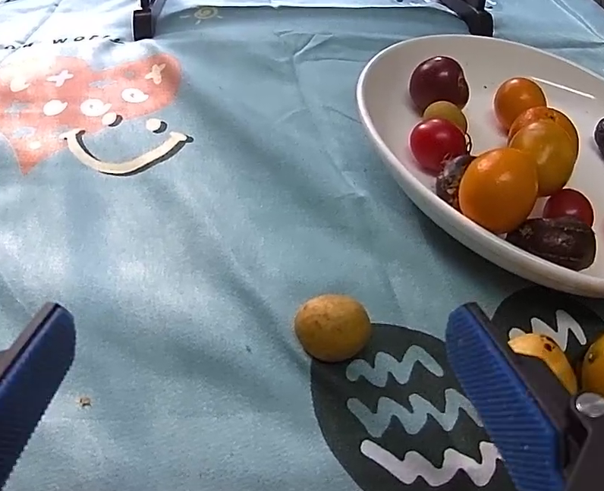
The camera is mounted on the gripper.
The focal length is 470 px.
- the spot at pixel (x=491, y=398) distance to camera (centimeters): 9.6
- depth gap the spot at pixel (x=449, y=391) vs the spot at pixel (x=49, y=382) (centimeters): 8.0
- closer one (the spot at pixel (x=317, y=395), the spot at pixel (x=394, y=234)): spot at pixel (x=317, y=395)
